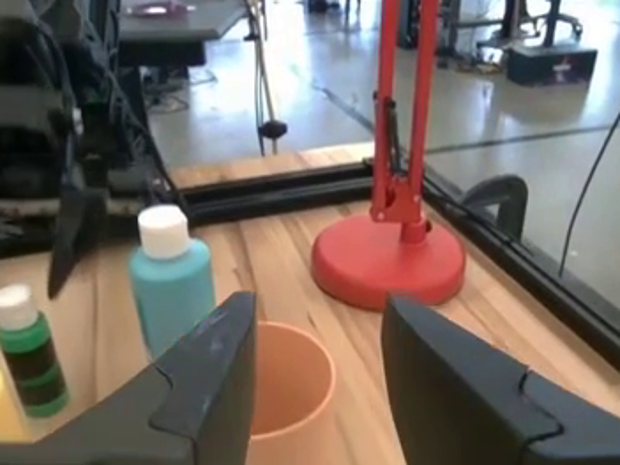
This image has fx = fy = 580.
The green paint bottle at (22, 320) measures 3.2 centimetres across.
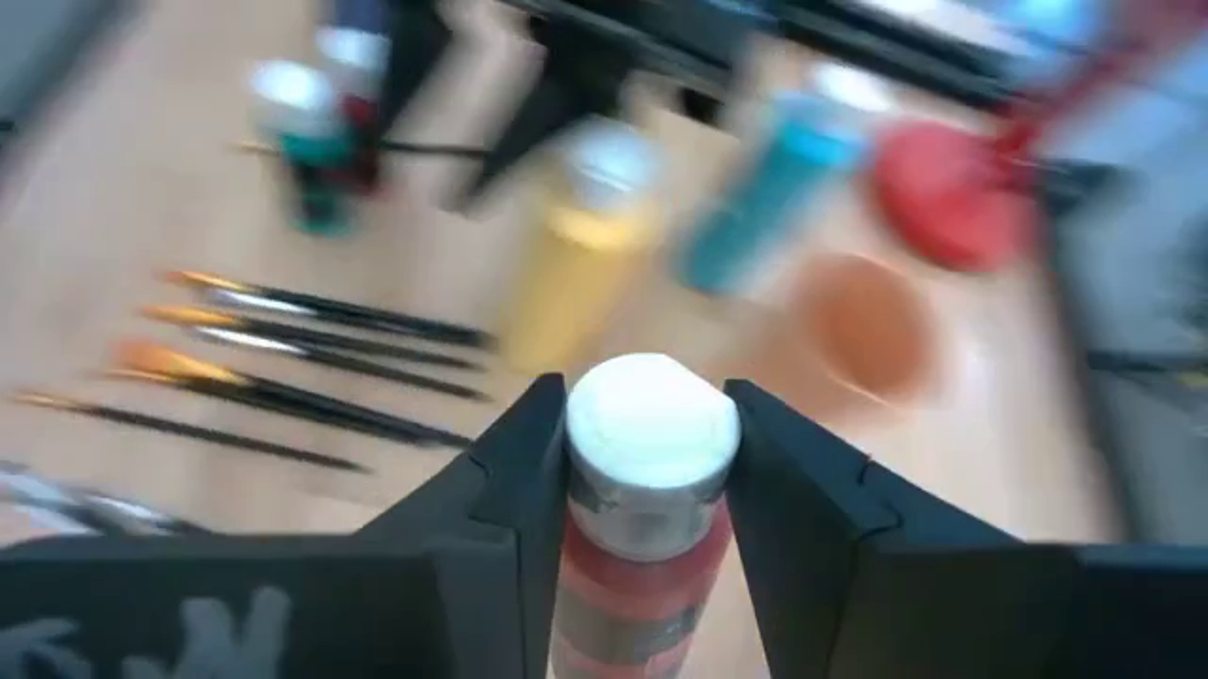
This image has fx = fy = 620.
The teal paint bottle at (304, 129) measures 3.2 centimetres across.
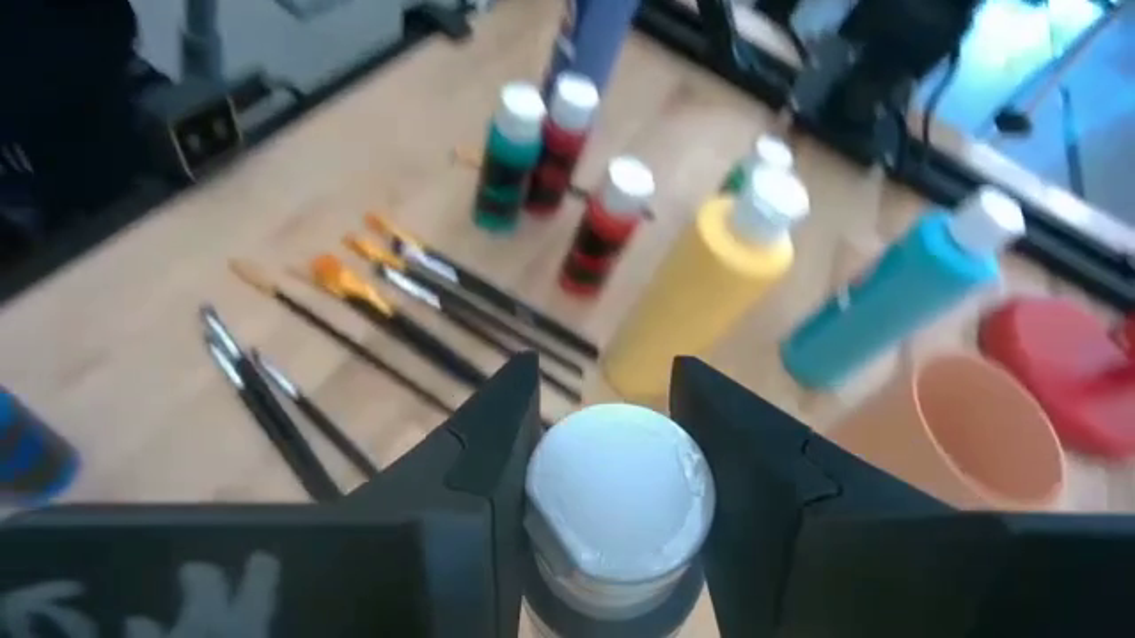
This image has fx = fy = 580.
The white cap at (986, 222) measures 3.6 centimetres across.
